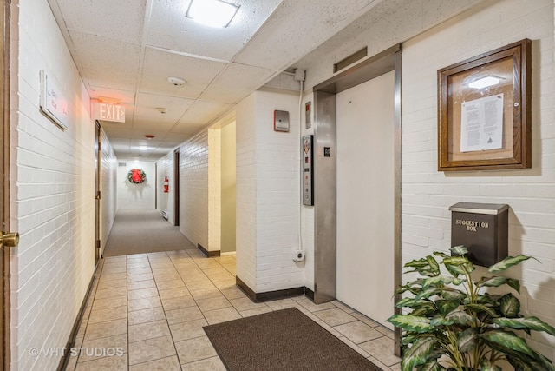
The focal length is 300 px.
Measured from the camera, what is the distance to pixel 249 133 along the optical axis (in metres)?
3.49

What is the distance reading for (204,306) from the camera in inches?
125

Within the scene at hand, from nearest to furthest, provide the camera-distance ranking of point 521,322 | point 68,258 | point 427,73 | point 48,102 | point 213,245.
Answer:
point 521,322
point 48,102
point 427,73
point 68,258
point 213,245

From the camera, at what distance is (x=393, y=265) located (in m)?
2.58

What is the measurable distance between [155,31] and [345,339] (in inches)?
109

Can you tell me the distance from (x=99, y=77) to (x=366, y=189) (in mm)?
2840

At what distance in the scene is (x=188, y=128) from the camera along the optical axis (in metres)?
5.71

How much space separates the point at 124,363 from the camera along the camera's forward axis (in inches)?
85.7

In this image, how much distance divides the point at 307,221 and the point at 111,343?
2.13 meters

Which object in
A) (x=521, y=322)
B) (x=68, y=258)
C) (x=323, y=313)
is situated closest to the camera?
(x=521, y=322)

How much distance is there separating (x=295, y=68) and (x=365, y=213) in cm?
178

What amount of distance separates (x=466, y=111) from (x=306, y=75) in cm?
197

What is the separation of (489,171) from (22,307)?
244 centimetres

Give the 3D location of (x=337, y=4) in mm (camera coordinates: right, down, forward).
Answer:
(366, -1097, 1812)

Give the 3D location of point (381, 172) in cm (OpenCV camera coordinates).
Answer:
(94, -12, 270)

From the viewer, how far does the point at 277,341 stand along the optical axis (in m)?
2.46

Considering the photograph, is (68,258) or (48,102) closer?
(48,102)

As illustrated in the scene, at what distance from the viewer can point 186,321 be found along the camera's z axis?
9.27ft

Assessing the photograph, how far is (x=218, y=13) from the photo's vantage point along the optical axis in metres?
1.84

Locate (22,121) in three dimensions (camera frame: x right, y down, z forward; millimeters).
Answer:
(-1145, -289, 1341)

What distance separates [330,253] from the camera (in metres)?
3.28

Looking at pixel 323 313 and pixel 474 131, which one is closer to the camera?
pixel 474 131

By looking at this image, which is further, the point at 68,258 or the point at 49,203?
the point at 68,258
